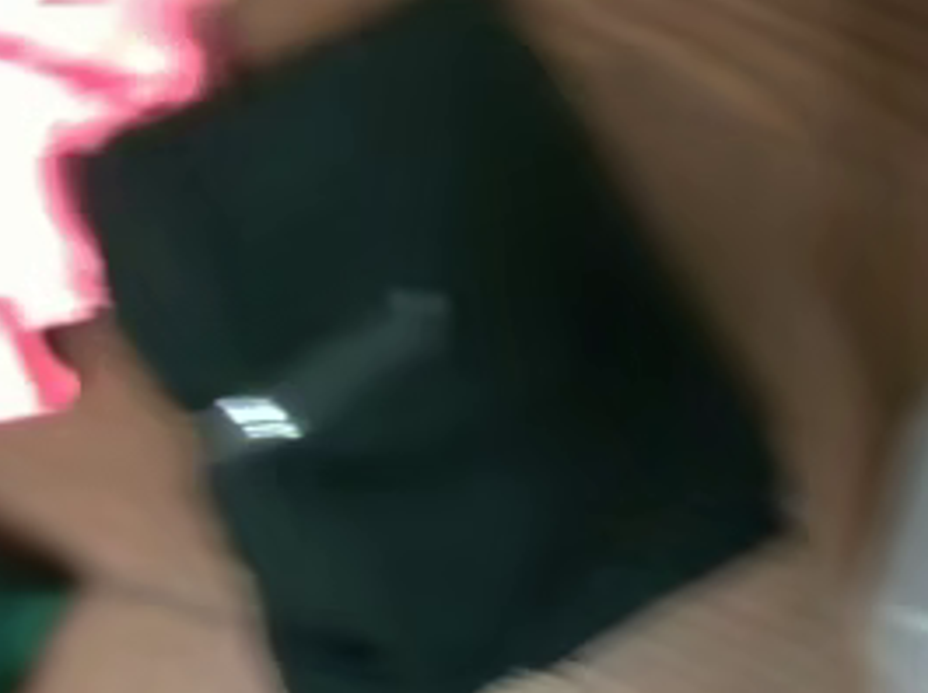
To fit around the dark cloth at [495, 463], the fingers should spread 12.0 cm.
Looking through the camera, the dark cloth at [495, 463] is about 27.3 cm away.
